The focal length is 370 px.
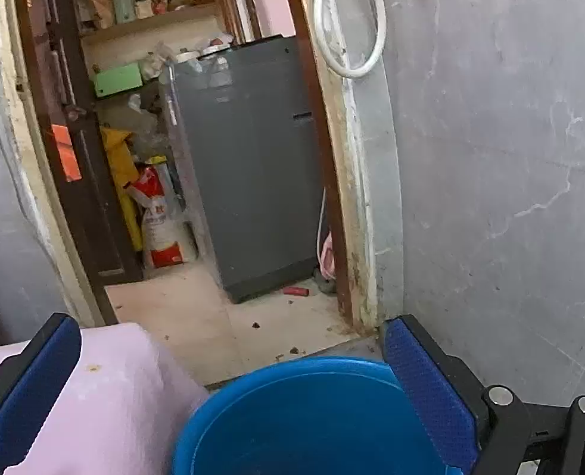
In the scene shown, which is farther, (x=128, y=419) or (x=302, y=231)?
(x=302, y=231)

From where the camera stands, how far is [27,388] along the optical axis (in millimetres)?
65

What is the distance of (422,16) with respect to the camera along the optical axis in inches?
23.28

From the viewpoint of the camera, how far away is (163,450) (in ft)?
0.906

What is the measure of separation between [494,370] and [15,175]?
112.5 cm

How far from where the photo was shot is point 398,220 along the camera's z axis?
0.940 metres

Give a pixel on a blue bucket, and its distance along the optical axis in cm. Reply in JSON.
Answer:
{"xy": [308, 444], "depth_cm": 44.6}

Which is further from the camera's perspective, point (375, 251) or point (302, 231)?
point (302, 231)

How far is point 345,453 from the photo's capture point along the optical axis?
1.453 ft

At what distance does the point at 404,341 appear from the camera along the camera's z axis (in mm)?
103

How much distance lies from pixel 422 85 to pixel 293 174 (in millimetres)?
613

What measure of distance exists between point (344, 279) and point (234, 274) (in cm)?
41.2

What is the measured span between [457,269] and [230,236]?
73.9cm

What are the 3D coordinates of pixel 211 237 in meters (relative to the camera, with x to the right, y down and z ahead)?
(-0.268, 0.000, 1.190)

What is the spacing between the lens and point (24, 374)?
0.066 meters

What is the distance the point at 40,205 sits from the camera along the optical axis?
659 millimetres

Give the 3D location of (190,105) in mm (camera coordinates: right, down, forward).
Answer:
(-301, -401, 1023)
